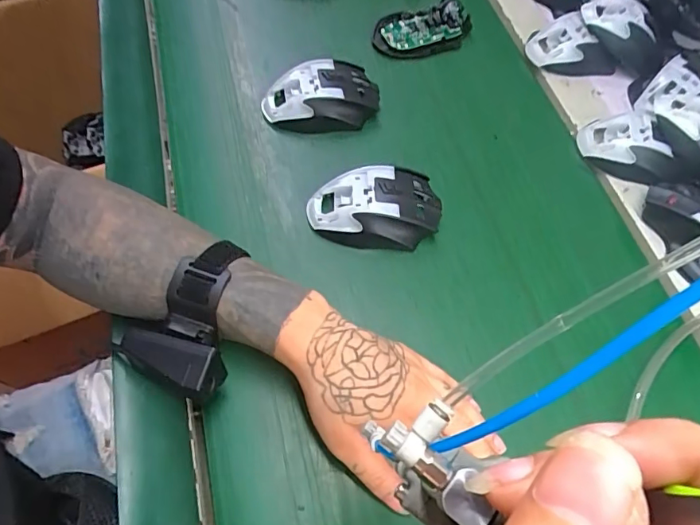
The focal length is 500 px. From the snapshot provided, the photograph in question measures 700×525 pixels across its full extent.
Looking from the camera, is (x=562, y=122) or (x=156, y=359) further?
(x=562, y=122)

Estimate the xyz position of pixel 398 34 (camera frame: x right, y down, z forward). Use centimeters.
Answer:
(5.5, -25.8, 57.0)

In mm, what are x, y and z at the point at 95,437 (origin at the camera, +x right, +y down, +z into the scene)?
(-232, 160, 459)

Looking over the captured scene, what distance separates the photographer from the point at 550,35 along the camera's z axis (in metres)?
0.56

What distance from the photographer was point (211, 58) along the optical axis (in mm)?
565

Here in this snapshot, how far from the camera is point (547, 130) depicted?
0.51 m

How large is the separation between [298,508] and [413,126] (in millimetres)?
351

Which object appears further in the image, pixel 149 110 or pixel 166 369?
pixel 149 110

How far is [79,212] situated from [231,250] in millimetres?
101

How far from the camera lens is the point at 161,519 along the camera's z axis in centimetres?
32.2

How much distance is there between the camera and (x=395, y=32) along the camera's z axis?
0.57m

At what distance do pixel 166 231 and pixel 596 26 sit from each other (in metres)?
0.50

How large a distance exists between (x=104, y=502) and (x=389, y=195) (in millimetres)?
343

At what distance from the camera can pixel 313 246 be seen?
1.457ft

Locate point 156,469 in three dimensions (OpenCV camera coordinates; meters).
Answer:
(-0.129, 0.138, 0.334)

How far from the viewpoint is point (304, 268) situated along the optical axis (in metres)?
0.45

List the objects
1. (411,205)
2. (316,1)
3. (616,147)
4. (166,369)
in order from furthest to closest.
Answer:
1. (316,1)
2. (616,147)
3. (411,205)
4. (166,369)

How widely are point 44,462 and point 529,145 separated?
529 mm

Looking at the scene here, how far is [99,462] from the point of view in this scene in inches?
17.74

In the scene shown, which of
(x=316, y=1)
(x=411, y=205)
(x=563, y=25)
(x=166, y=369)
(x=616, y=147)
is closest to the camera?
(x=166, y=369)

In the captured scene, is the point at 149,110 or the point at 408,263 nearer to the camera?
the point at 408,263

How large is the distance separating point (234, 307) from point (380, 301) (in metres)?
0.16

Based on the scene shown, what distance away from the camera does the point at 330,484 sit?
349 millimetres
